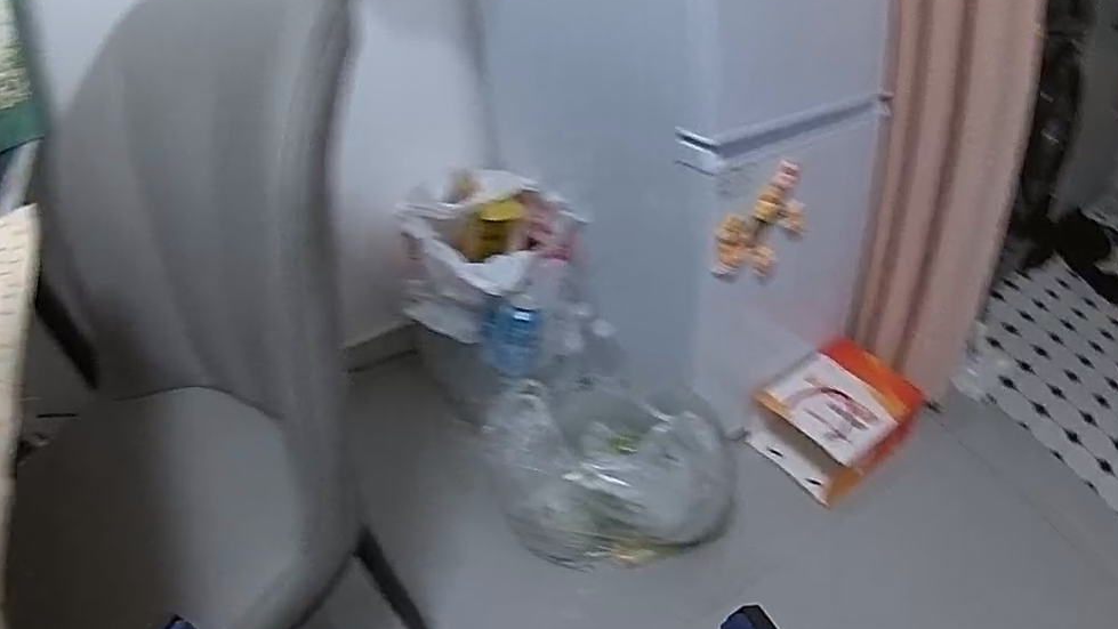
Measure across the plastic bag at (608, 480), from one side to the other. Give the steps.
True span ≈ 26.7 cm
Opposite edges: (608, 381), (608, 556)
Span in pixels = 556 − 381 = 175 px
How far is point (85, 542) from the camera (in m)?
0.640
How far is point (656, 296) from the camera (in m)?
1.005
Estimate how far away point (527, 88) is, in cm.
103.0
